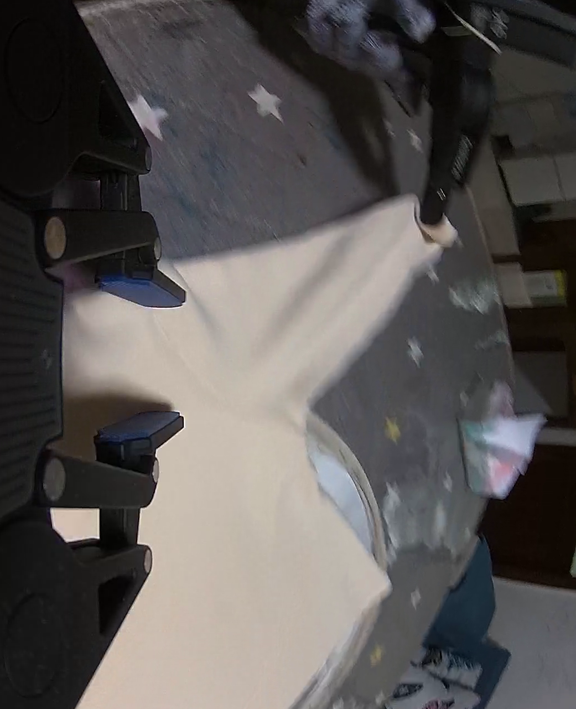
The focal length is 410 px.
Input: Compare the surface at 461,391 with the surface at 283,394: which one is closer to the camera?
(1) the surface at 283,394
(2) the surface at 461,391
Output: 1
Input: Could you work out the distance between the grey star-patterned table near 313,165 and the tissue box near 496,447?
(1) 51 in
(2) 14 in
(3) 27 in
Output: 2
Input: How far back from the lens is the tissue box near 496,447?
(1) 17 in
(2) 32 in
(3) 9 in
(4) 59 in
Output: 1
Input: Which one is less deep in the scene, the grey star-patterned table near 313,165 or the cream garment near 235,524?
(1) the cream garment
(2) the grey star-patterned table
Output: 1
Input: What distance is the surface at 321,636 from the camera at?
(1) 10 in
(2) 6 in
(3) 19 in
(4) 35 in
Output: 1
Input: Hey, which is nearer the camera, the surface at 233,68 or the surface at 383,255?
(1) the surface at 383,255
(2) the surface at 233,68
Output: 2
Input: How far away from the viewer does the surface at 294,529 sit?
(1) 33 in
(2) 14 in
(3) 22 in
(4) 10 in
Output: 4
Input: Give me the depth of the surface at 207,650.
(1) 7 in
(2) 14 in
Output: 1
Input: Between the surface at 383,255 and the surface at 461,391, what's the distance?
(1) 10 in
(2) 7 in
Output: 1
